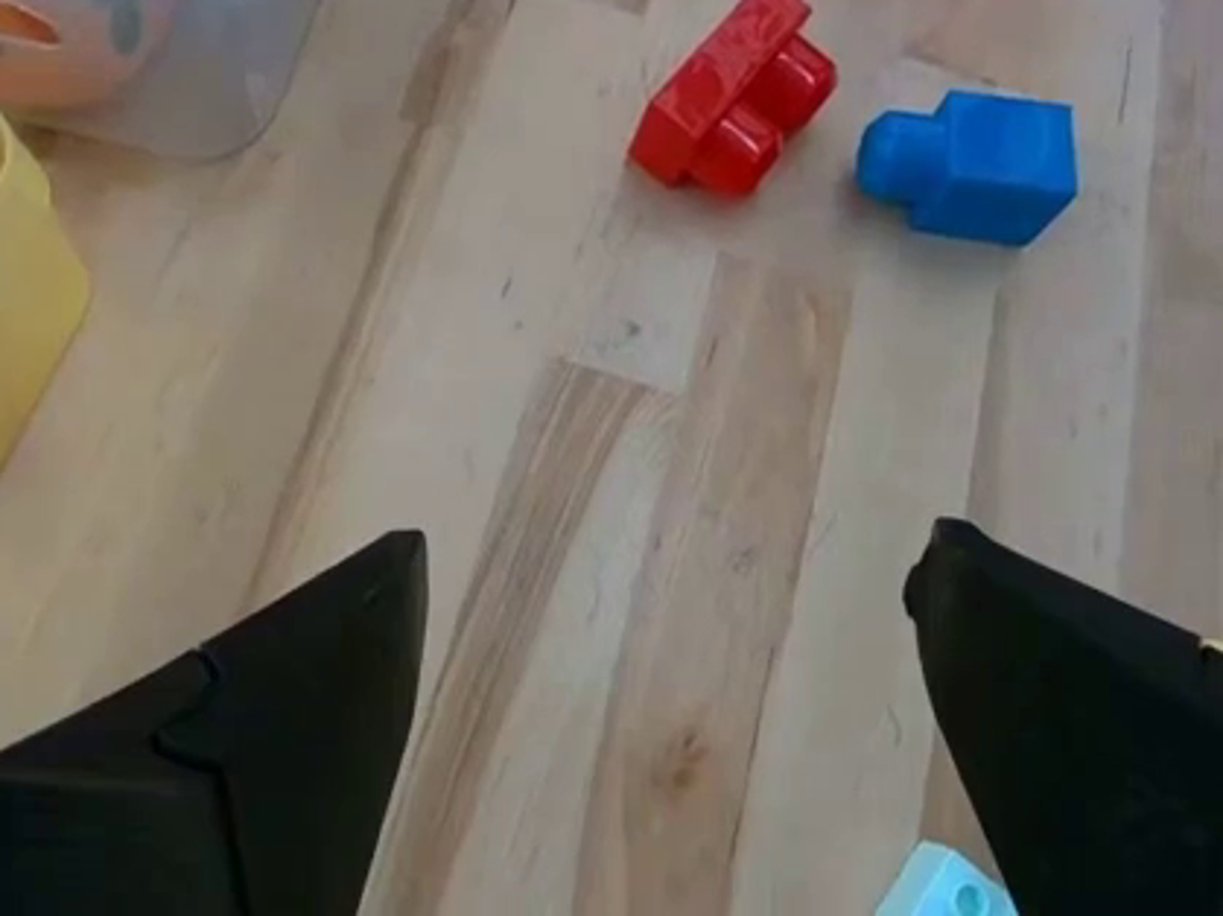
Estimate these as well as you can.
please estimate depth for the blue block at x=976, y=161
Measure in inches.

10.7 inches

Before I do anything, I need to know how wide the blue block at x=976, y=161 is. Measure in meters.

0.042 meters

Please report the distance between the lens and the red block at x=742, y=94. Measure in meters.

0.282 meters

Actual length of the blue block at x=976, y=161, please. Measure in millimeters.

62 millimeters

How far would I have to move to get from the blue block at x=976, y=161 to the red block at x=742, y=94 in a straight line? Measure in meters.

0.070 meters

